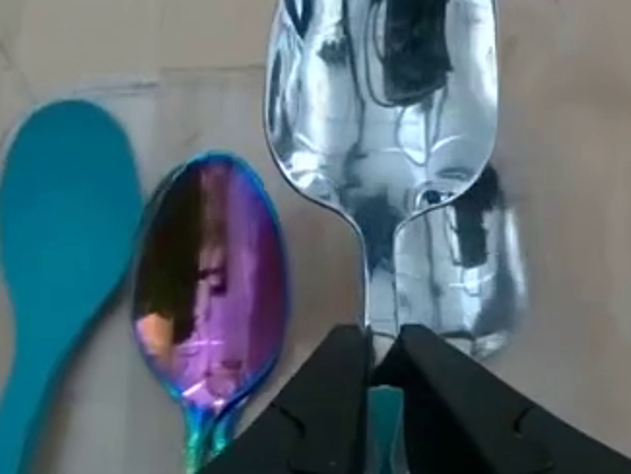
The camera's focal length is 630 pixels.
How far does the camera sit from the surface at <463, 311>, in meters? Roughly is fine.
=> It's 0.15 m away.
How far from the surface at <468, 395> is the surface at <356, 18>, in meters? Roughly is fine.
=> roughly 0.07 m
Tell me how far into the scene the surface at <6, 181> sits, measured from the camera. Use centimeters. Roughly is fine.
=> Roughly 17 cm from the viewpoint.
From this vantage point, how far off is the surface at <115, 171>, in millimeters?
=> The depth is 167 mm.
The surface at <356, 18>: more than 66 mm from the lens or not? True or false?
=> True.
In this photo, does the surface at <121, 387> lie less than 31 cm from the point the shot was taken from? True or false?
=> True.
